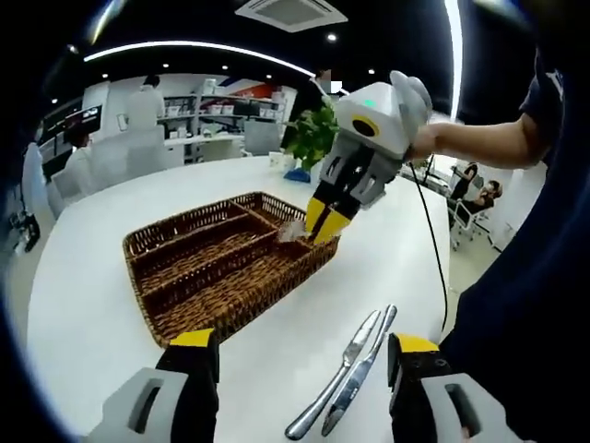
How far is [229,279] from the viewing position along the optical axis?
0.273 m

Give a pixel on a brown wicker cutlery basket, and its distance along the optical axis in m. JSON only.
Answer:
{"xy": [235, 312], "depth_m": 0.194}

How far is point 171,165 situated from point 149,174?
6.221ft

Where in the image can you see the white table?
[92, 314]

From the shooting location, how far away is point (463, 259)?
6.994 ft

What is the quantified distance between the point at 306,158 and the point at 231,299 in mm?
586

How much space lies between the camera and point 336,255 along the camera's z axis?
15.30 inches

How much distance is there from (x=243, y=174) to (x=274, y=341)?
714mm

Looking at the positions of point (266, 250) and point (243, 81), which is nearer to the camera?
point (266, 250)

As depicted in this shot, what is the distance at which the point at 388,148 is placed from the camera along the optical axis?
154 mm

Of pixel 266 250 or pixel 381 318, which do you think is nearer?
pixel 381 318

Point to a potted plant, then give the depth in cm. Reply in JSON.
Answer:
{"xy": [313, 137], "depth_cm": 62.8}

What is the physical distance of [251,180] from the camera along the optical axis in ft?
2.342

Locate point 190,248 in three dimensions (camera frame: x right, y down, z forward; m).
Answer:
(-0.199, 0.019, 0.294)

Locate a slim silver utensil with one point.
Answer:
(291,231)

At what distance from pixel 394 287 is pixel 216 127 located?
344.1 cm

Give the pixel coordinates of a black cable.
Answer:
(433, 240)

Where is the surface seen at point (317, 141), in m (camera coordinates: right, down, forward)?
(0.042, -0.336, 0.624)

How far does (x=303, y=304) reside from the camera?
0.270 meters

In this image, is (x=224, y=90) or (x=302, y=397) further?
(x=224, y=90)

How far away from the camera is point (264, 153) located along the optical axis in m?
1.967

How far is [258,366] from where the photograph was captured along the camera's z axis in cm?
17.7
